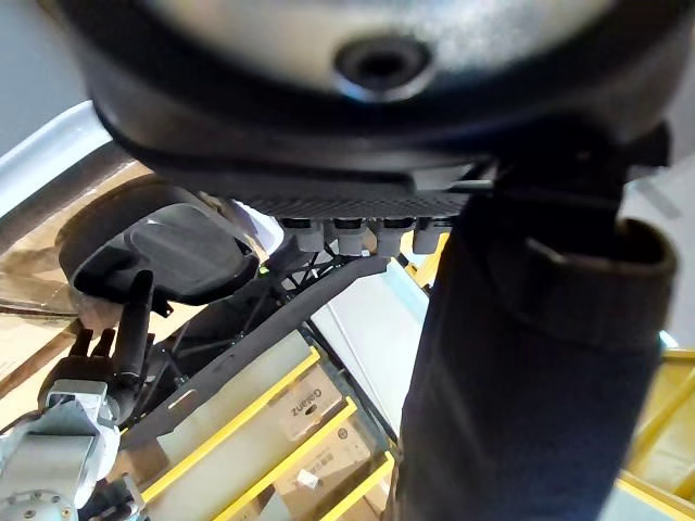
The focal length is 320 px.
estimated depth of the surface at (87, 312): 15.2 inches
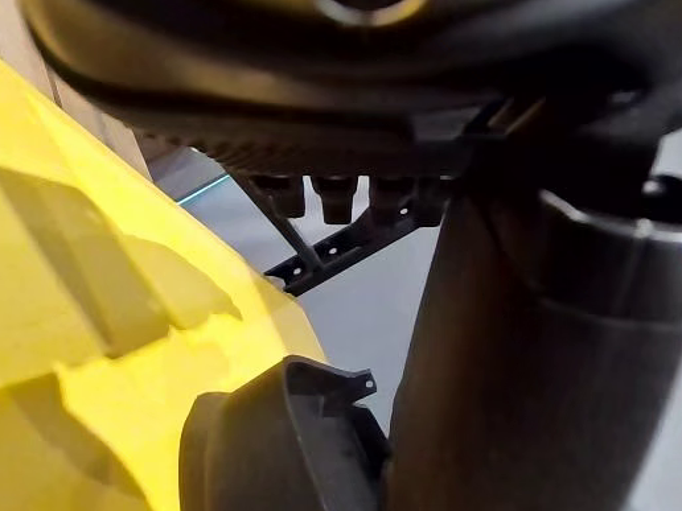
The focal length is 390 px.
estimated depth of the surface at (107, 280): 6.7 inches
